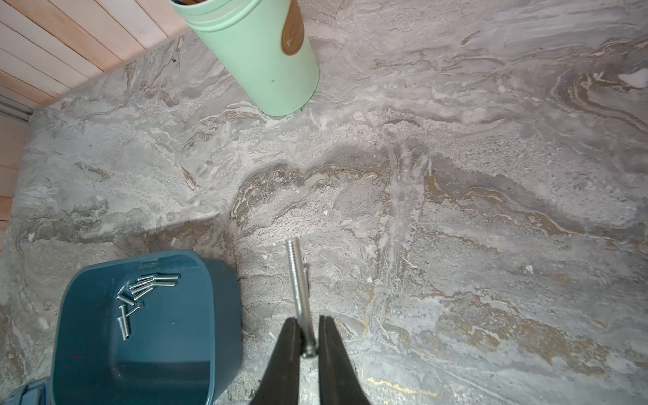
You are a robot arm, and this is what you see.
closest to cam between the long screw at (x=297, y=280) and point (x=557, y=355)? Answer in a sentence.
In the comparison between the long screw at (x=297, y=280) and point (x=557, y=355), the closer to the camera is the long screw at (x=297, y=280).
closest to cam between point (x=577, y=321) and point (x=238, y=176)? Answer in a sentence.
In the comparison between point (x=577, y=321) and point (x=238, y=176), the closer to the camera is point (x=577, y=321).
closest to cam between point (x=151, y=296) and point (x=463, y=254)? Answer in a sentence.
In the comparison between point (x=151, y=296) and point (x=463, y=254), the closer to the camera is point (x=463, y=254).
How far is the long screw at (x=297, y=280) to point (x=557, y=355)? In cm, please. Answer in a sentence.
From the long screw at (x=297, y=280) to point (x=557, y=355) it is 25.7 centimeters.
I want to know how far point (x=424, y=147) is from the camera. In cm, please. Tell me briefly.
Point (x=424, y=147) is at a depth of 26.1 centimeters.
